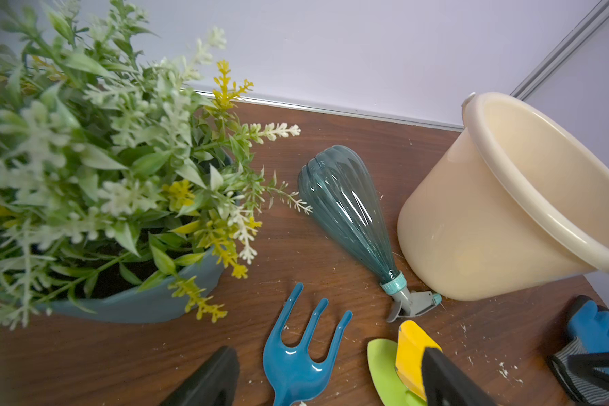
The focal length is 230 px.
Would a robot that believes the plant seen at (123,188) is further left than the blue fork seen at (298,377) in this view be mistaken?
No
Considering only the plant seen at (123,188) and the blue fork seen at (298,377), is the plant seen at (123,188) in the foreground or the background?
The foreground
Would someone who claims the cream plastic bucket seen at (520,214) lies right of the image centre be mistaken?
No
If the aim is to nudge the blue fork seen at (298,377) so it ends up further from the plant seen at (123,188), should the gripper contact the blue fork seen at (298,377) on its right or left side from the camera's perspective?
Left
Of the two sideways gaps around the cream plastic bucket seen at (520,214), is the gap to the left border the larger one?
Yes
